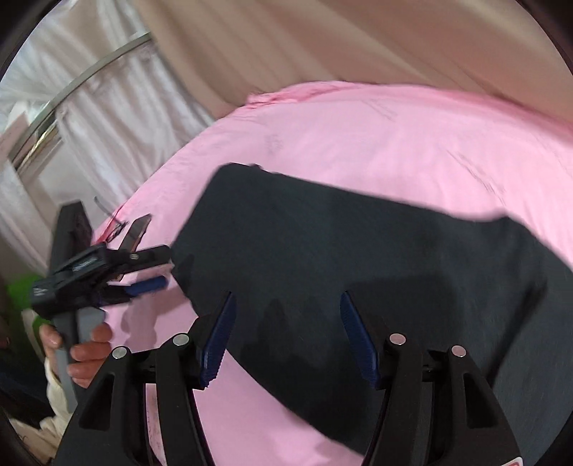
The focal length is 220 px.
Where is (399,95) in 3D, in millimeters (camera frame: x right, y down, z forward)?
(195, -256, 297)

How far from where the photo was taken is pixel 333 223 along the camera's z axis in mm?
213

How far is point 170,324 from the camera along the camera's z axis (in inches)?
8.78

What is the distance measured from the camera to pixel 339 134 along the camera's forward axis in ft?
1.042

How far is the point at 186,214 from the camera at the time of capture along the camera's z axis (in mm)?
355

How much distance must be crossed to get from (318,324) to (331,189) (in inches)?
5.82

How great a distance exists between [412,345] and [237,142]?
489 mm

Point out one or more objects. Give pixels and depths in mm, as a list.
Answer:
- phone [137,229]: 405 mm
- pants [358,258]: 183 mm

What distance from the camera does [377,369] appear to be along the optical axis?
0.064 metres

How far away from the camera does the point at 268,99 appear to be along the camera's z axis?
468mm

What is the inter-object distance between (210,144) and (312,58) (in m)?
0.334

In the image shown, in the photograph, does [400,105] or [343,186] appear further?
[400,105]

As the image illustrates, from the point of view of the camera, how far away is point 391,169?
239mm

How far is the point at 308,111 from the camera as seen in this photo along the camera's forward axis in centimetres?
40.2

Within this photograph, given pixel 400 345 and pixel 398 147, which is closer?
pixel 400 345

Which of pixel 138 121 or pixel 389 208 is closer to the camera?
pixel 389 208

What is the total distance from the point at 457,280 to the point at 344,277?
97 millimetres

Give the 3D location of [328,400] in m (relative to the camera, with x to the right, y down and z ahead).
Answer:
(0.027, 0.114, 0.126)
